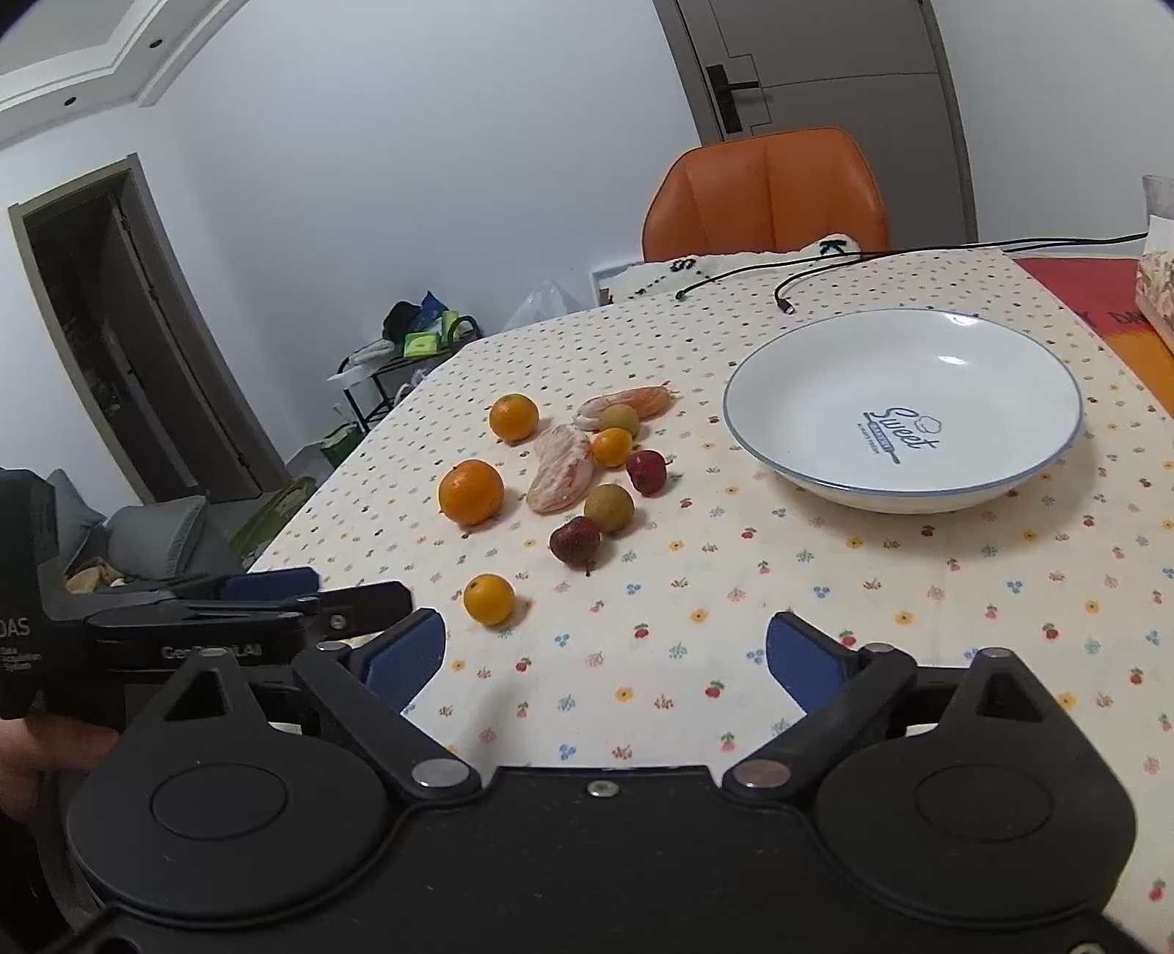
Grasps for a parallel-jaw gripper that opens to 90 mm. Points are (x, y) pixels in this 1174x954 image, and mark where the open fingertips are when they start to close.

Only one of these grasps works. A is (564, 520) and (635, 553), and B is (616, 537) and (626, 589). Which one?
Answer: A

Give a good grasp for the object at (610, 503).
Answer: [[572, 506], [662, 534]]

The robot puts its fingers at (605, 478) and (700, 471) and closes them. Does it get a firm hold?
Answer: Yes

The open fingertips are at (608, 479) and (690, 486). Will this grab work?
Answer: Yes

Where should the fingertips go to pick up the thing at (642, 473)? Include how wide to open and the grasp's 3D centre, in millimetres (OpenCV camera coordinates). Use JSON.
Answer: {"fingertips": [[613, 480], [685, 484]], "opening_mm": 47, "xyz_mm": [26, -1, 316]}

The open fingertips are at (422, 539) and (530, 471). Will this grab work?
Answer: Yes

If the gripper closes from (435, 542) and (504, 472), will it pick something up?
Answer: Yes

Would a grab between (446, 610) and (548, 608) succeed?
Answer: Yes

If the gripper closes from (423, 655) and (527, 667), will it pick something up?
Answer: No

